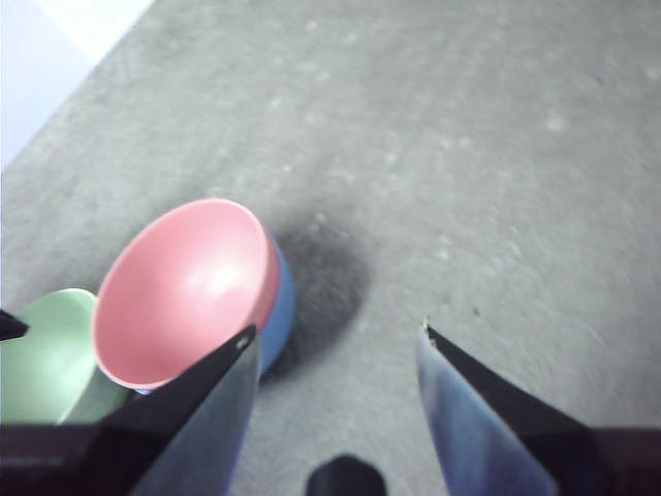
> If the image were mirrored left to right before planning, on which side, left or right, would the red bowl at pixel column 186, row 290 appear?
Right
> Which thirds line would the green bowl at pixel column 45, row 357 have to cross the centre of the frame to reach: right or left?
Right
> If the robot grabbed at the view's centre and missed the red bowl at pixel column 186, row 290, which way should the next attempt move, left or right?
Left
